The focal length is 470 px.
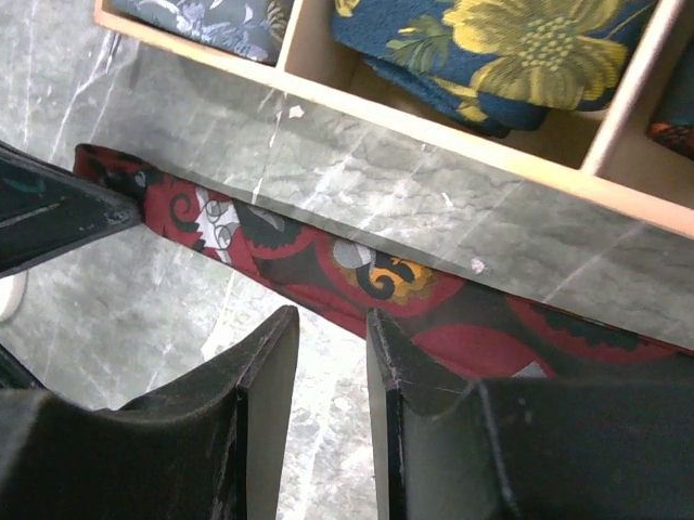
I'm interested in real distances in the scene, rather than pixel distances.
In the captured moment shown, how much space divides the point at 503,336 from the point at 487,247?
0.035 m

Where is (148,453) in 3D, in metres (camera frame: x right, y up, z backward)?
(-0.020, -0.019, -0.047)

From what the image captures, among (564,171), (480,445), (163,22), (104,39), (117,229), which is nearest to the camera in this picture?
(480,445)

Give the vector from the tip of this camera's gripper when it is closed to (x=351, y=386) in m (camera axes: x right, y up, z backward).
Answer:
(0.007, -0.042, -0.075)

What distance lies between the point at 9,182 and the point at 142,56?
0.340 feet

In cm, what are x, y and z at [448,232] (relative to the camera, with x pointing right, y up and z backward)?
(4.2, 1.1, -19.5)

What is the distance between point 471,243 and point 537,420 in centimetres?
16.5

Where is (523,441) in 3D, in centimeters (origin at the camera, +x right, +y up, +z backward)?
(1.2, -1.2, -3.1)

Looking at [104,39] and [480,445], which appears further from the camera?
[104,39]

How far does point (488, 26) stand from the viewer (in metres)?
0.120

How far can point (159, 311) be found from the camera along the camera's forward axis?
28.5 centimetres

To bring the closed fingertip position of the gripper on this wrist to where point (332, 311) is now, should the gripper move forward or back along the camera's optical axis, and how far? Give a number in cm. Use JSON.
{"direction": "forward", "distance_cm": 6.8}

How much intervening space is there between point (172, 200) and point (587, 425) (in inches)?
9.93

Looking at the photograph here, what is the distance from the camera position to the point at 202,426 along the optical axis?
0.058 meters

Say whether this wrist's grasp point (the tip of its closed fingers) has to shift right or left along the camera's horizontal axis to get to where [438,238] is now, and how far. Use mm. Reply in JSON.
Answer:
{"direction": "right", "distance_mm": 43}

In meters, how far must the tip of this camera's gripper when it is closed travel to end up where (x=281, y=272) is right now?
0.079

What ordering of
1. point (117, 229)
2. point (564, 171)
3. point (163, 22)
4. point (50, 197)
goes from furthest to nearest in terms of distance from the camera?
point (117, 229), point (50, 197), point (163, 22), point (564, 171)

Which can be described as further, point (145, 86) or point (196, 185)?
point (145, 86)

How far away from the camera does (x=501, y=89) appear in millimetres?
127

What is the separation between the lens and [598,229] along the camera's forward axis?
0.169 m

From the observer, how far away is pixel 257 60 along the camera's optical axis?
174mm

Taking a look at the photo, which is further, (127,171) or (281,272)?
(127,171)

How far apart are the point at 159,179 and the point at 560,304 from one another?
21.1 cm

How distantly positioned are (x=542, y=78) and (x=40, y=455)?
0.132 metres

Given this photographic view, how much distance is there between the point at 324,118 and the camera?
0.716 feet

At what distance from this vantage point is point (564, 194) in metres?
0.173

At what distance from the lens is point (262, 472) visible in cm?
9.5
